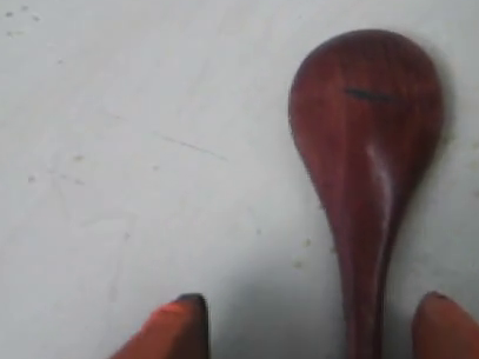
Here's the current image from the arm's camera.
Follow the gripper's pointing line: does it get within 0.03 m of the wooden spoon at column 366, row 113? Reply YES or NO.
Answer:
NO
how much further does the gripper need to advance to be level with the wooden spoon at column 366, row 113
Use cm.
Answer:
2.3 cm
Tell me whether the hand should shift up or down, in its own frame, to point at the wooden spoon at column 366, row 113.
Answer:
up
